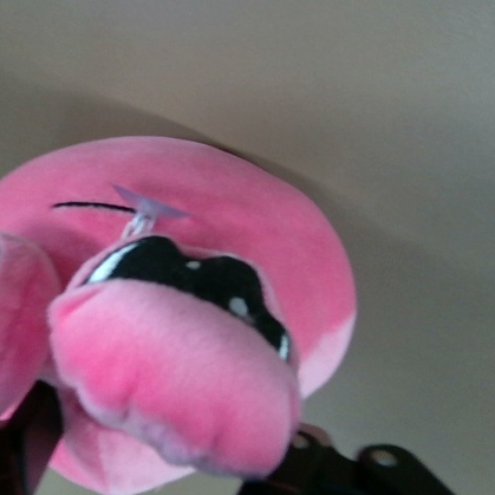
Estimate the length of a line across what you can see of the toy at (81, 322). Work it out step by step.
Real span ≈ 15.9 cm
Endpoints: (81, 144), (81, 484)
Span in the image = 484 - 144 = 340 px
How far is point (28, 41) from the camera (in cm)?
22.8
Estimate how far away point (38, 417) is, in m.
0.131
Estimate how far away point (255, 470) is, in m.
0.104
